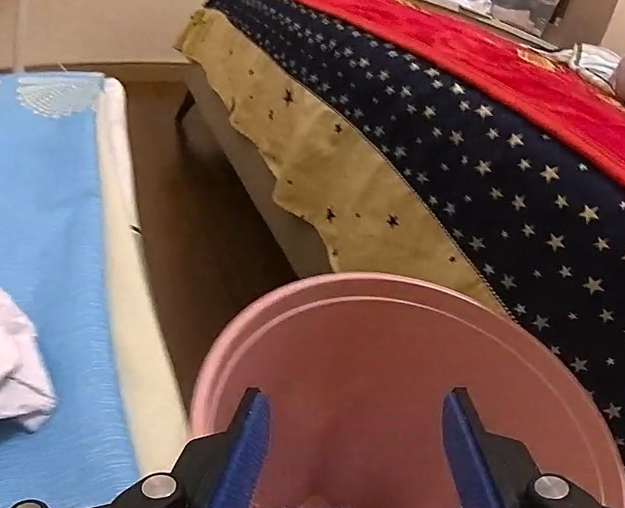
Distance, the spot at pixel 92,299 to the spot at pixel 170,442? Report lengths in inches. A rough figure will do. 3
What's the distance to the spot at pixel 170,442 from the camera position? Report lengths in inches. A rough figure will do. 7
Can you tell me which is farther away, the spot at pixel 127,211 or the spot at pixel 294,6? spot at pixel 294,6
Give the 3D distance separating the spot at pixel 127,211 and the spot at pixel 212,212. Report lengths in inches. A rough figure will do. 28
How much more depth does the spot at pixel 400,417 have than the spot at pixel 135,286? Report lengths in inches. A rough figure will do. 5
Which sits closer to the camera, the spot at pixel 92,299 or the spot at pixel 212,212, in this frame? spot at pixel 92,299
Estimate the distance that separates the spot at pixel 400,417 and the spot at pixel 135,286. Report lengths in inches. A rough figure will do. 9
